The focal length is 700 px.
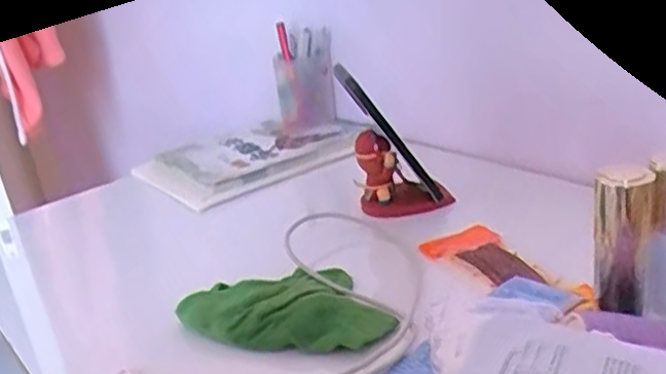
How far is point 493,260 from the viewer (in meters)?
0.590

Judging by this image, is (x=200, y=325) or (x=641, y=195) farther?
(x=200, y=325)

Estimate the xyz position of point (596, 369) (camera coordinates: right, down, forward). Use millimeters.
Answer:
(128, 89, 338)

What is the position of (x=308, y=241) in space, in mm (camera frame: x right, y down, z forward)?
(-23, 51, 650)

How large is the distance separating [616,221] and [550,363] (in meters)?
0.139

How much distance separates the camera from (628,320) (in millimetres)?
395

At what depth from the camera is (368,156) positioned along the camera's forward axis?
0.679m

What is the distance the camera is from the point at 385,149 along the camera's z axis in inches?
26.67

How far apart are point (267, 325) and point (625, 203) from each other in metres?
0.259

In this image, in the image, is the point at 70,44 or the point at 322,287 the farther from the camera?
the point at 70,44

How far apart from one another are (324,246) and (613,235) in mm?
295

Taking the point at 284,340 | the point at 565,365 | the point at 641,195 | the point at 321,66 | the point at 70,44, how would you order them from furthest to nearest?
the point at 70,44
the point at 321,66
the point at 284,340
the point at 641,195
the point at 565,365

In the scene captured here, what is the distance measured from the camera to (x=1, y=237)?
115.4cm

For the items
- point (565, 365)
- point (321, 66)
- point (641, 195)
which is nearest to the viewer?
point (565, 365)

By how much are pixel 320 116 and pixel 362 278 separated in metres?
0.302

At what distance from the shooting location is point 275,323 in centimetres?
51.0

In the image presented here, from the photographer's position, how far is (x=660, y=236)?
0.443 metres

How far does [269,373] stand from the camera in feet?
1.617

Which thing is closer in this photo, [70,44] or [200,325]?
[200,325]

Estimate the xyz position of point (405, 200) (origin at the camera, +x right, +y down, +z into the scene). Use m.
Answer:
(0.074, 0.014, 0.708)

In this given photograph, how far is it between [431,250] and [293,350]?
0.573ft

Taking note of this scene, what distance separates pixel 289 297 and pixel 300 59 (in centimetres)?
51.5

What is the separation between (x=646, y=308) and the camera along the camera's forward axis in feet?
1.508
